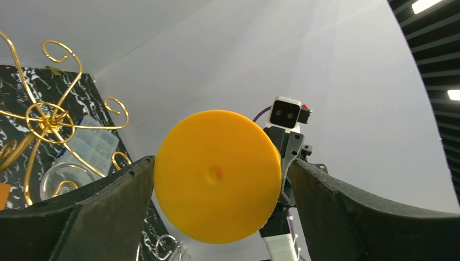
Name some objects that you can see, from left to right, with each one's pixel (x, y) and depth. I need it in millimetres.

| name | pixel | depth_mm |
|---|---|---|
| clear glass bowl | [62, 178] | 596 |
| clear plastic box | [96, 147] | 708 |

